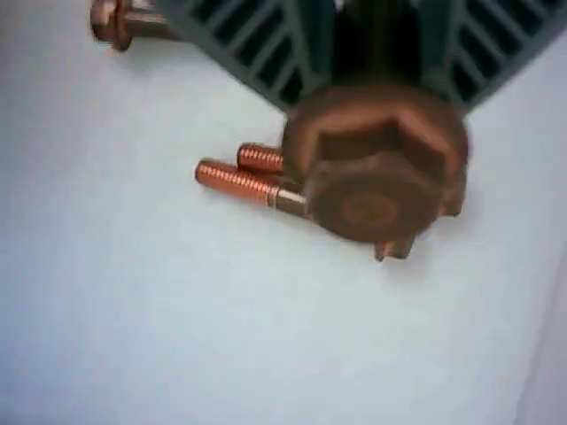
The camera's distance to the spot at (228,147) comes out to 27 cm.
